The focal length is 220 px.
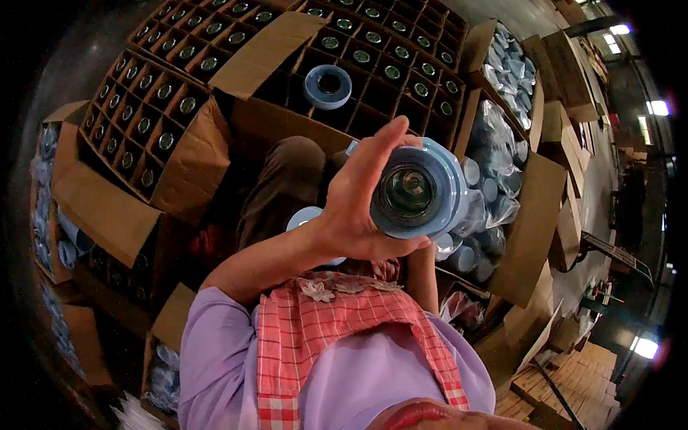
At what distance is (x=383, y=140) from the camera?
14.0 cm

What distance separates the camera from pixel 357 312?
23.9 centimetres

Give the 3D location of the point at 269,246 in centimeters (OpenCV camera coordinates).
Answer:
(-8.2, 3.4, 24.5)

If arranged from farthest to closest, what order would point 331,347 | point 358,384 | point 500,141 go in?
point 500,141
point 331,347
point 358,384

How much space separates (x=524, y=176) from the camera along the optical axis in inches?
27.53

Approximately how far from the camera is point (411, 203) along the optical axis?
0.193 meters

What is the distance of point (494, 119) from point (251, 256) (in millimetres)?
863

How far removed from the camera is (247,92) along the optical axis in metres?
0.441

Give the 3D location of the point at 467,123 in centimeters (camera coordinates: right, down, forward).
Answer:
(43.5, -32.0, 62.3)

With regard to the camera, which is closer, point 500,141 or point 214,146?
point 214,146

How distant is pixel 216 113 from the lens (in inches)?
19.50

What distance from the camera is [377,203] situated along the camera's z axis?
20.0cm

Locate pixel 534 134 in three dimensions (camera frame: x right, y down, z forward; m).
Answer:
(0.916, -0.389, 0.694)

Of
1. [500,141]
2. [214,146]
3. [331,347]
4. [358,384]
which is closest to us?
[358,384]

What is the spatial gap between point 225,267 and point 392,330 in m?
0.219

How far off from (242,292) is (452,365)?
265mm

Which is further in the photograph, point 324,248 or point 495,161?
point 495,161

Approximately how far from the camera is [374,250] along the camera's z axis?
189 millimetres

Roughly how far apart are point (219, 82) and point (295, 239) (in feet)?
1.735

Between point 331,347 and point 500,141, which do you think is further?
point 500,141

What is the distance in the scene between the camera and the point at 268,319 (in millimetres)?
198

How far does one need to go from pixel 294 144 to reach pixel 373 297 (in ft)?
0.849

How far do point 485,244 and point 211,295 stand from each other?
0.846 metres
